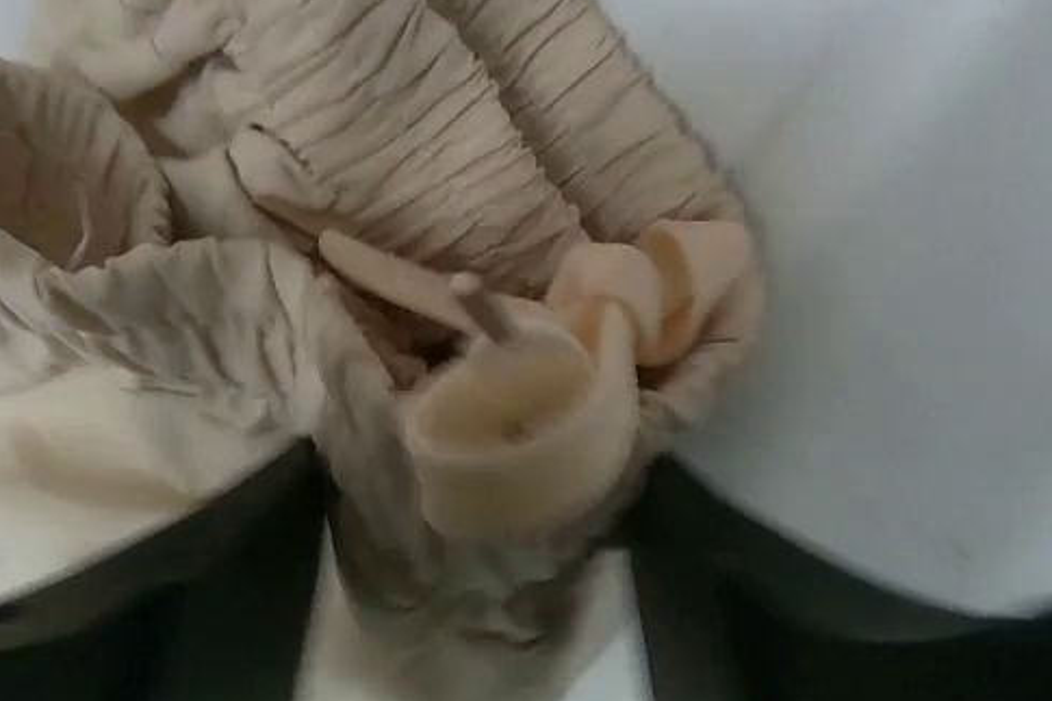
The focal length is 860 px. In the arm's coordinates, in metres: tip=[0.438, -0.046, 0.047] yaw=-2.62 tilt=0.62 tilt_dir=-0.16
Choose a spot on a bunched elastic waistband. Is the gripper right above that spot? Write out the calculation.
Bunched elastic waistband: pixel (417, 94)
Spot straight below the gripper: (475, 447)
Offset right in the image: about -0.006 m
Offset up in the image: about 0.060 m
Image right, in the arm's axes = (cos(yaw), sin(yaw)) = (cos(-2.62), sin(-2.62)) = (-0.867, -0.498)
Image up, in the arm's axes = (-sin(yaw), cos(yaw)) = (0.498, -0.867)
Move = offset right * image right + offset up * image up = -0.006 * (-0.867, -0.498) + 0.060 * (0.498, -0.867) = (0.035, -0.049) m
Target = tip + move = (0.438, -0.046) + (0.035, -0.049) = (0.473, -0.095) m
Distance to move = sqrt(0.035^2 + (-0.049)^2) = 0.060 m
Lined up (within 0.02 m)? 0.060 >= 0.02, so no
